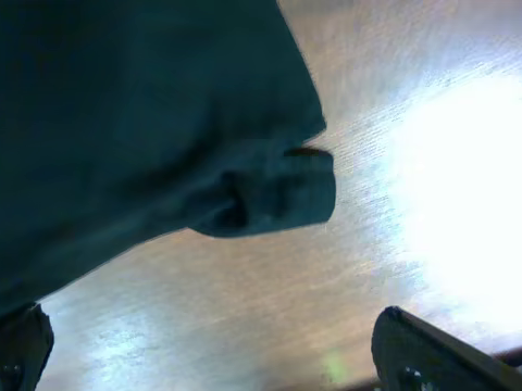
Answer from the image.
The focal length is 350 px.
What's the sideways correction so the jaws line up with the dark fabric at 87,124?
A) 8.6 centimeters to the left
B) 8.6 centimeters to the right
A
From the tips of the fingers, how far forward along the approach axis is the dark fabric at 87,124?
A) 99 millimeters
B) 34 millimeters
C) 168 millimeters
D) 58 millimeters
C
